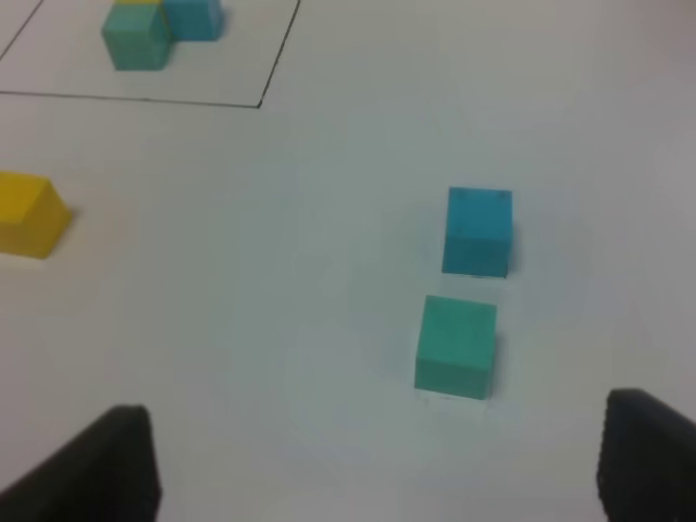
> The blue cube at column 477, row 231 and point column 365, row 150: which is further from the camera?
Point column 365, row 150
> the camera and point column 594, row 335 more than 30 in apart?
No
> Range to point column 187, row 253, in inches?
Approx. 17.8 in
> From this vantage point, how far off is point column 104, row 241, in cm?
Approx. 46.1 cm
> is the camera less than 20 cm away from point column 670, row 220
No
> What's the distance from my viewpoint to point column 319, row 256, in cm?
Approx. 44.6 cm
